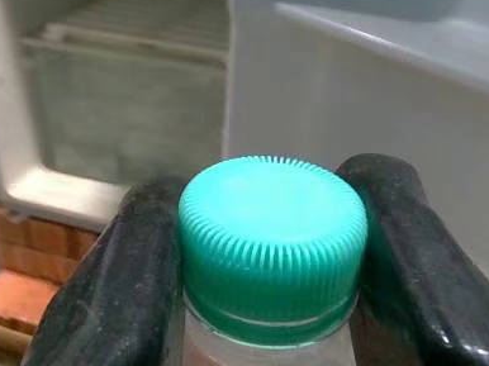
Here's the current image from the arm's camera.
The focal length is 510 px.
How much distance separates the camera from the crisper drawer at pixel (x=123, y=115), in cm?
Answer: 78.3 cm
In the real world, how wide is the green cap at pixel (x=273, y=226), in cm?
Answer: 2.6 cm
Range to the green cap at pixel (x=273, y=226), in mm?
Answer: 72 mm
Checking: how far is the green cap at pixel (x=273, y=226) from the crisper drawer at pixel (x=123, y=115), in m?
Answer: 0.733 m
